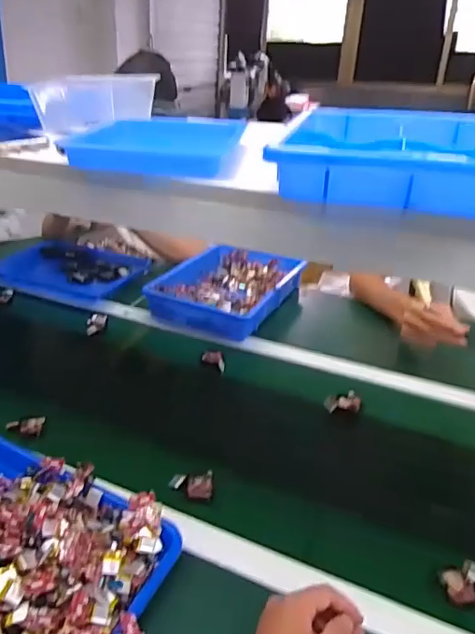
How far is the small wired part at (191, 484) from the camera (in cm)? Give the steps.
Endpoints: (167, 486), (214, 486)
True span ≈ 6.1 cm
Apparent span = 214 - 167 = 47 px
Focal length ≈ 520 px
Depth = focal length · true span / apparent span = 520 · 6.1 / 47 = 67.5 cm
